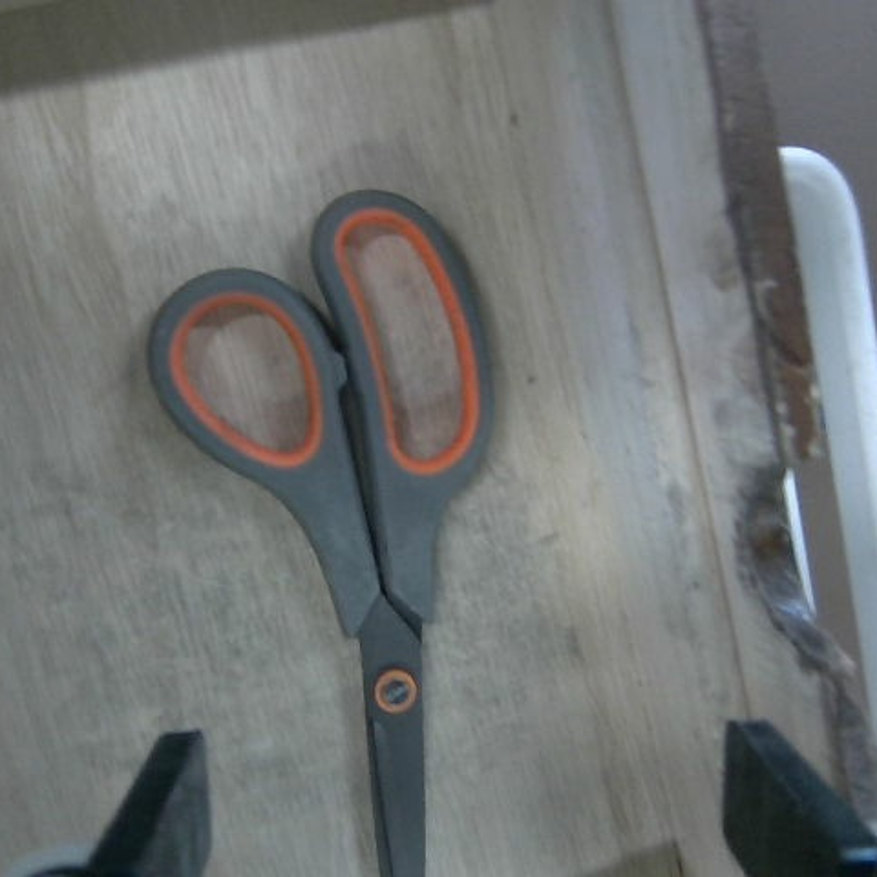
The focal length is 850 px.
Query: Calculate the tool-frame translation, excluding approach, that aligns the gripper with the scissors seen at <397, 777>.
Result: Left: 1.2 centimetres, down: 3.0 centimetres.
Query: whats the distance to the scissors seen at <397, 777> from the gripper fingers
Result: Approx. 5.7 centimetres.
